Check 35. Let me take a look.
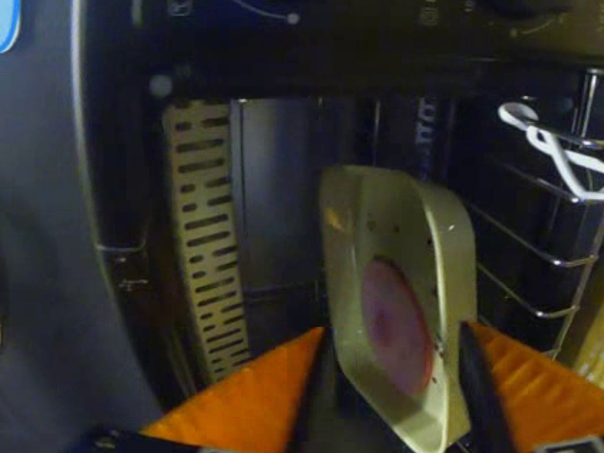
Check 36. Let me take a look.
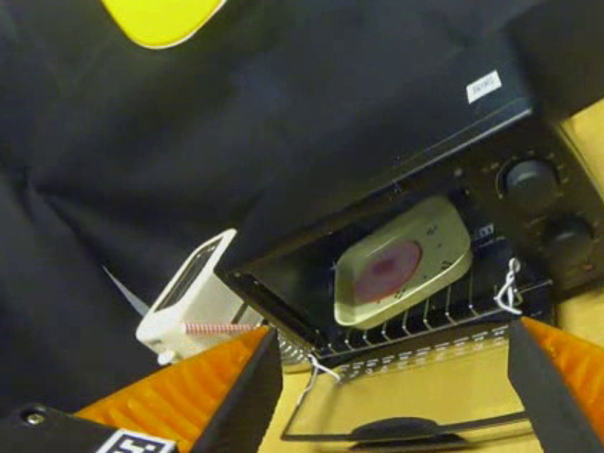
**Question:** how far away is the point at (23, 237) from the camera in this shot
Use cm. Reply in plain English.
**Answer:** The point at (23, 237) appears at a camera distance of 98.0 centimetres.

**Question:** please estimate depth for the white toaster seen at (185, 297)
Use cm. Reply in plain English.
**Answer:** The camera is separated from the white toaster seen at (185, 297) by 54.9 centimetres.

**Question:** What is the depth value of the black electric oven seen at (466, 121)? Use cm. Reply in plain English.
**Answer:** The black electric oven seen at (466, 121) lies at roughly 29.6 centimetres from the camera.

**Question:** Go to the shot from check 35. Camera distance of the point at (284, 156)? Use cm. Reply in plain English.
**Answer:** Measured from the camera, the point at (284, 156) is 53.4 centimetres away.

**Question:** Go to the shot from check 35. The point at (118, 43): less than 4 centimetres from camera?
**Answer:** No.

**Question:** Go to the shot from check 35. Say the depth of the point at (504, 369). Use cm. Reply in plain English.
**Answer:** Along the camera's viewing axis, the point at (504, 369) is 11.5 centimetres out.

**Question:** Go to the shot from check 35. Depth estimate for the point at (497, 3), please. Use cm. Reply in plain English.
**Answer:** The point at (497, 3) sits 9.6 centimetres from the camera.

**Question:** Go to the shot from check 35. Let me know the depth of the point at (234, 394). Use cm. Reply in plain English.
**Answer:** The point at (234, 394) lies at roughly 11.6 centimetres from the camera.

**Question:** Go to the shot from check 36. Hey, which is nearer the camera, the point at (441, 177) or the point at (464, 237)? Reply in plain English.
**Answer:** Of the two, the point at (441, 177) and the point at (464, 237), the one nearest the camera is the point at (441, 177).

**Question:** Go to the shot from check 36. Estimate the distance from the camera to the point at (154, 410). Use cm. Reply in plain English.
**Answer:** The point at (154, 410) appears at a camera distance of 10.4 centimetres.

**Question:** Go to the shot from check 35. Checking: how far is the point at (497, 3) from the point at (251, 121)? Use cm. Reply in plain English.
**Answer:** The point at (497, 3) and the point at (251, 121) sit about 43.4 centimetres from each other.

